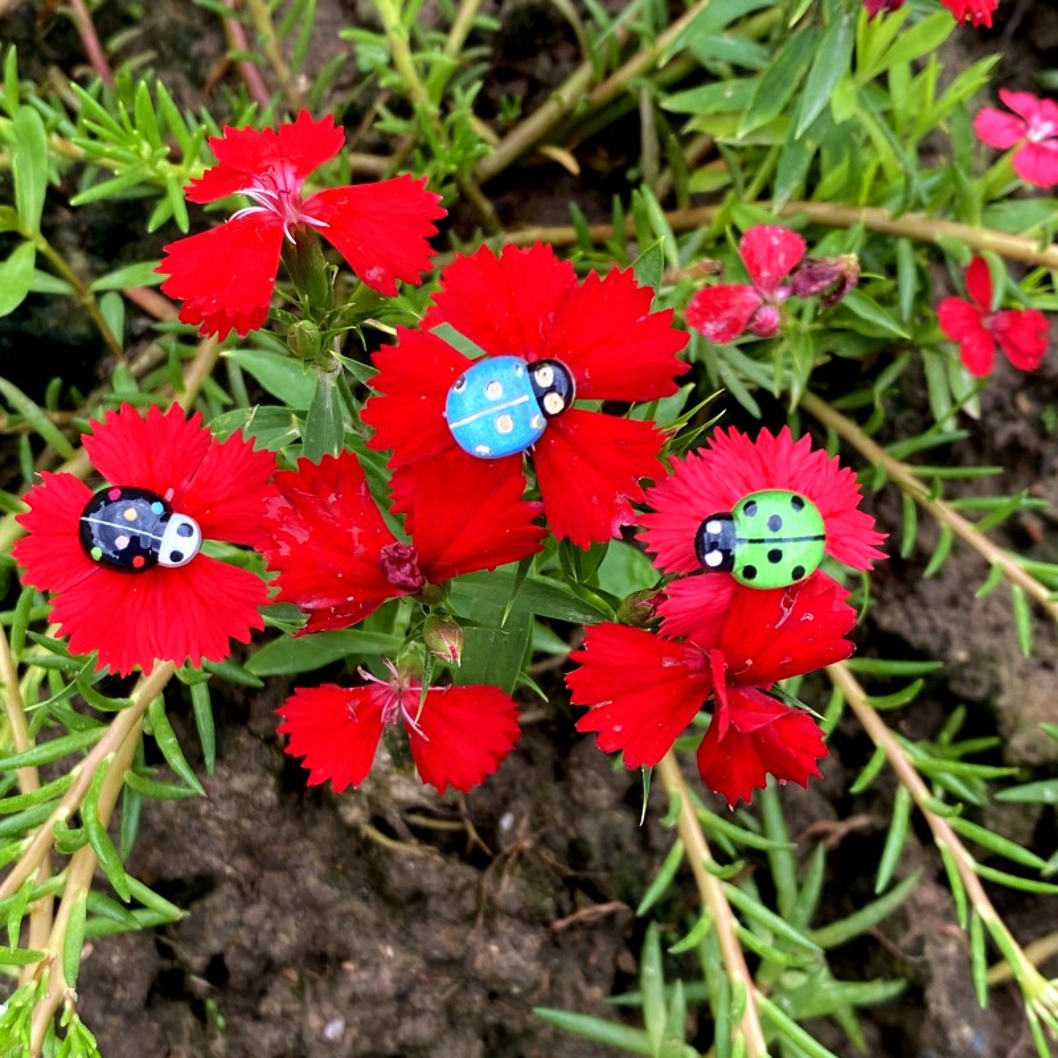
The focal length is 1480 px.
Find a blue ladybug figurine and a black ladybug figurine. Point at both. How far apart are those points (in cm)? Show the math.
Blue ladybug figurine: at (505, 404), depth ≈ 16.8 cm
Black ladybug figurine: at (136, 530), depth ≈ 18.0 cm
Gap across the image ≈ 4.7 cm
Depth gap = 18.0 − 16.8 = 1.2 cm
Straight-line distance = √(gap across the image² + depth gap²) = √(4.7² + 1.2²) = 4.9 cm
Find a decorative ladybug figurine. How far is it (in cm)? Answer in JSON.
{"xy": [763, 540], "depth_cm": 17.6}
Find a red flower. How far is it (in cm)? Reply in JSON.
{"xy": [536, 418], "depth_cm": 17.1}
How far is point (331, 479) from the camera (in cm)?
18.2
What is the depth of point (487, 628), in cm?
20.6
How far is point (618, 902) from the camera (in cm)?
27.0
